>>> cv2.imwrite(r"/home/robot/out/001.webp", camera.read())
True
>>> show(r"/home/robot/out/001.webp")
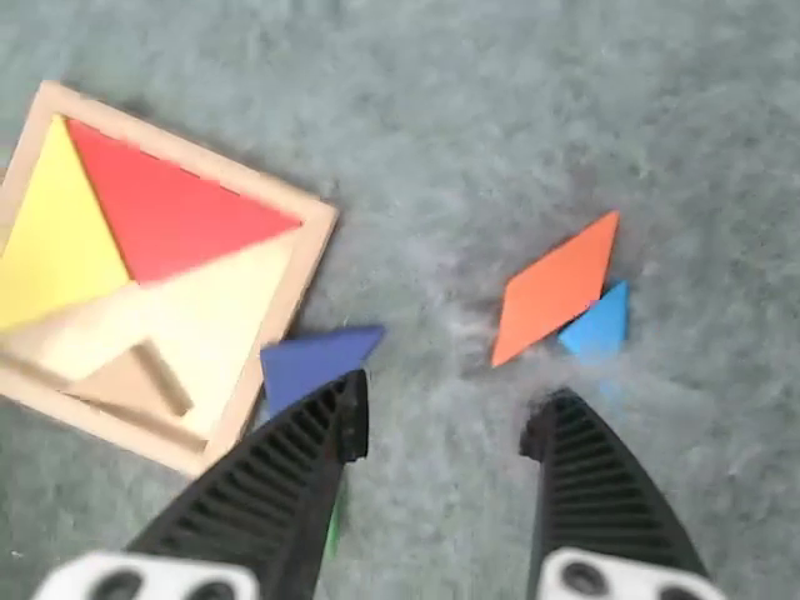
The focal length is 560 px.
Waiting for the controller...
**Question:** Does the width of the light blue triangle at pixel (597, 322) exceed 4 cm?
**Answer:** No.

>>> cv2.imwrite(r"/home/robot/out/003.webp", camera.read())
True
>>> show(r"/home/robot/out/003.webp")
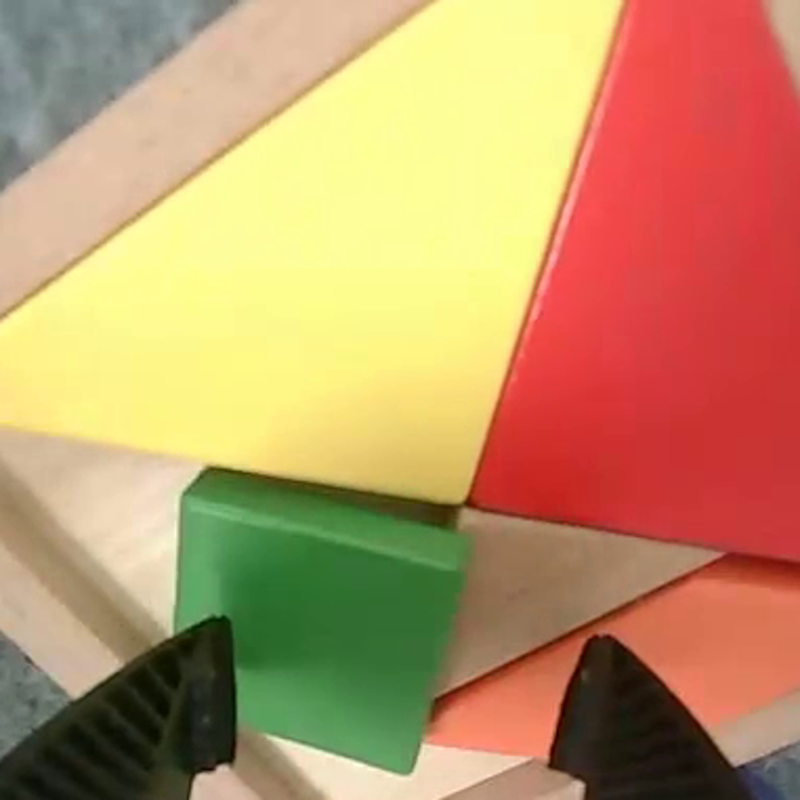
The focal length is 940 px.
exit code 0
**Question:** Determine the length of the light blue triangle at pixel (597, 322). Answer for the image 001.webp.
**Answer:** The longest measurement of the light blue triangle at pixel (597, 322) is around 2.9 cm.

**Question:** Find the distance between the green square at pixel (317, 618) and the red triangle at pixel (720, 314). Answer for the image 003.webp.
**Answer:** The actual distance between the green square at pixel (317, 618) and the red triangle at pixel (720, 314) is close to 6.2 cm.

